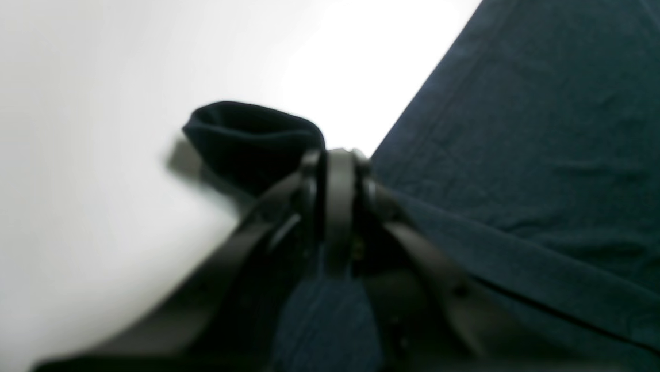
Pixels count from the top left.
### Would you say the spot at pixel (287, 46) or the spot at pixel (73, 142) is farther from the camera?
The spot at pixel (287, 46)

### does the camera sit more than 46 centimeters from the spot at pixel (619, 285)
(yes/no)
No

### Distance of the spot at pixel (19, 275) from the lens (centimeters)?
About 14.6 centimeters

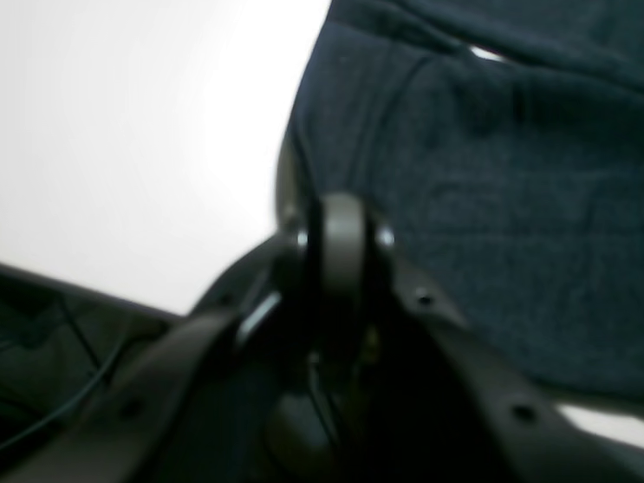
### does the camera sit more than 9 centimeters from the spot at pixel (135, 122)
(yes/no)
Yes

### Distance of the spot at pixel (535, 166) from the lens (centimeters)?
About 15.2 centimeters

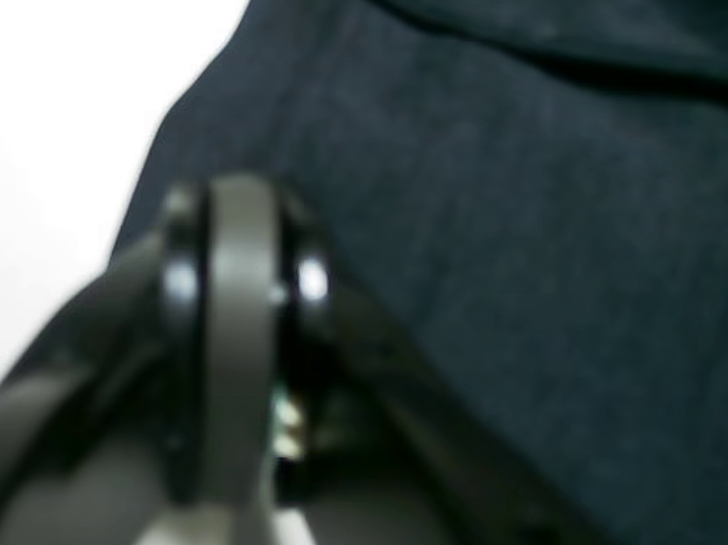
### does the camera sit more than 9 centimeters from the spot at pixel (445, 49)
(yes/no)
Yes

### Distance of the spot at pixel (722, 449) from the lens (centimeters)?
About 13.4 centimeters

